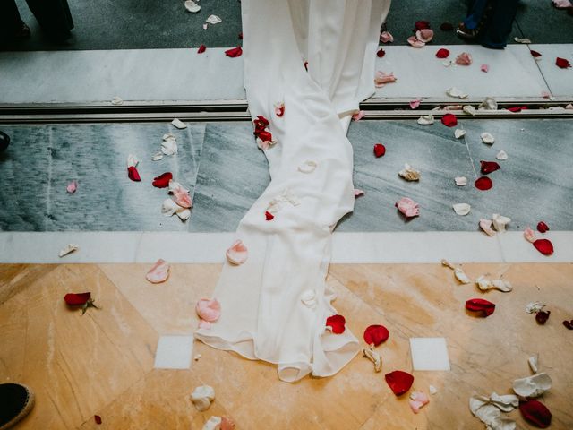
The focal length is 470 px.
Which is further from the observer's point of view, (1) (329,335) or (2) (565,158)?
(2) (565,158)

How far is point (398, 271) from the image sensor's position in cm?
159

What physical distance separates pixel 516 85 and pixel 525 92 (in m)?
0.06

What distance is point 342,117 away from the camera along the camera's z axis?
6.42 ft

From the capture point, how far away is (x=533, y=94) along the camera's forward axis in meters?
2.09

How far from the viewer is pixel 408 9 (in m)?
2.46

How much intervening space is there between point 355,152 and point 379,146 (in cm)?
10

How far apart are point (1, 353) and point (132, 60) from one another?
145cm

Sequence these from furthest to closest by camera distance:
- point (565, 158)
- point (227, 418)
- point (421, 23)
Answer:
point (421, 23), point (565, 158), point (227, 418)

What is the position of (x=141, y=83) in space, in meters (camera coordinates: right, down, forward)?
(-0.68, -0.61, 2.20)

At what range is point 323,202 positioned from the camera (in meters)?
1.67

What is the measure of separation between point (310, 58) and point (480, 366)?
1.27 m

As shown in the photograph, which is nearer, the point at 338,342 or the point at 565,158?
the point at 338,342

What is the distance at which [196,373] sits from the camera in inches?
55.9

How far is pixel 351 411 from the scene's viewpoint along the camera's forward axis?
1.34 metres

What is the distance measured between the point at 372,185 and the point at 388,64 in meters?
0.73

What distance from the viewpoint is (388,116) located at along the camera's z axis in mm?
2014

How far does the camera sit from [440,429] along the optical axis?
1.30 meters

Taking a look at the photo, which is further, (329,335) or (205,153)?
(205,153)

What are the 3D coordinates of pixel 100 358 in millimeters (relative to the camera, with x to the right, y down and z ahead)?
(-573, 443, 1448)

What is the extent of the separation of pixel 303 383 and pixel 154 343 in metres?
0.48

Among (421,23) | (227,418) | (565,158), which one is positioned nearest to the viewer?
(227,418)

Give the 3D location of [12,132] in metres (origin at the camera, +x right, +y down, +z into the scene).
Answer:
(-1.20, -0.36, 2.06)
